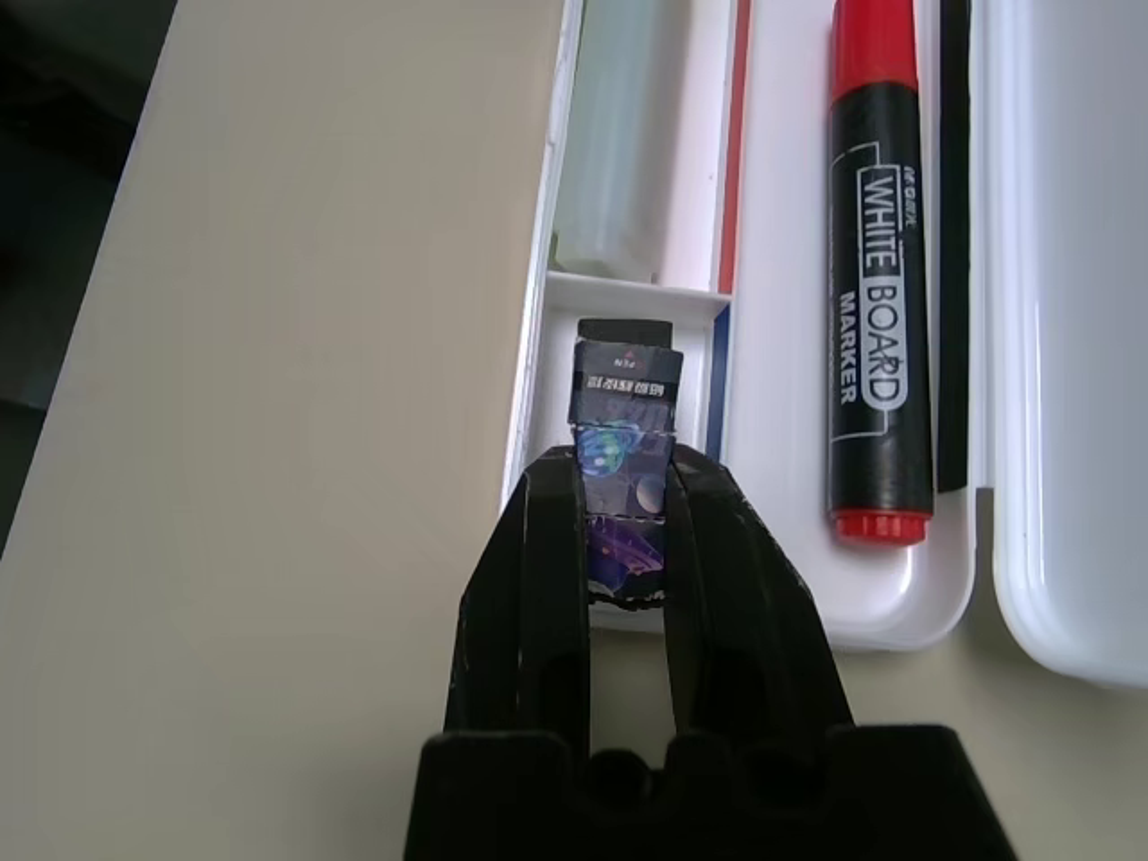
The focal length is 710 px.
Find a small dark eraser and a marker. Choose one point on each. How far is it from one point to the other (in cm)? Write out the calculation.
Small dark eraser: pixel (648, 332), depth: about 11.5 cm
Marker: pixel (879, 313), depth: about 13.4 cm
Offset across the image: about 4.7 cm
Depth offset = 13.4 - 11.5 = 1.9 cm
Straight-line distance = sqrt(offset across the image^2 + depth offset^2) = sqrt(4.7^2 + 1.9^2) = 5.1 cm
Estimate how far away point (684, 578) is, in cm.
9.1
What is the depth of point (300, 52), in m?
0.15
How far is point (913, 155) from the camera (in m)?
0.14
